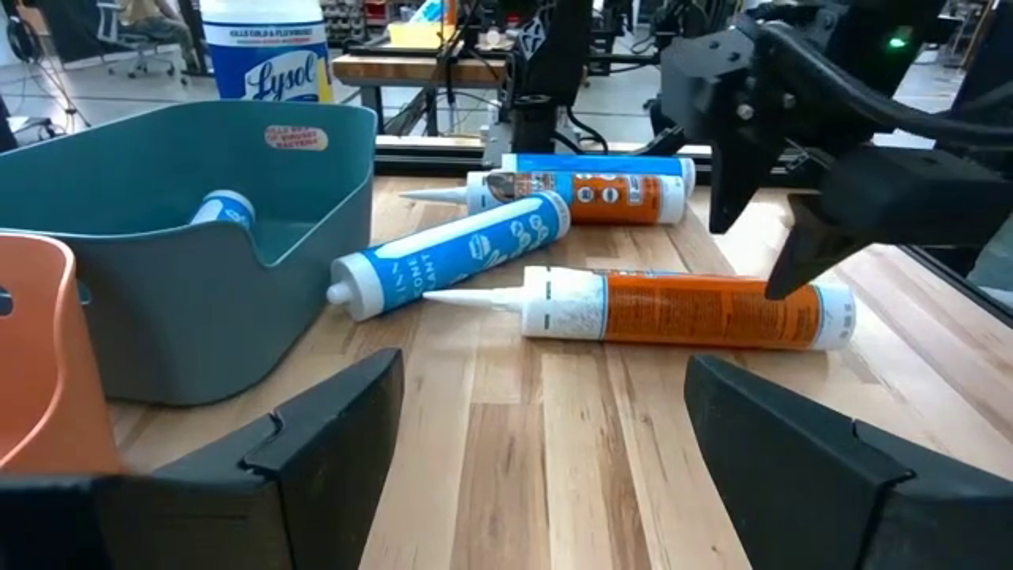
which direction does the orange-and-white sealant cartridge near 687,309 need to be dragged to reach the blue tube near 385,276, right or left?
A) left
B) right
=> A)
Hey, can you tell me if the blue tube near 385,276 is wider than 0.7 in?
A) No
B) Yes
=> B)
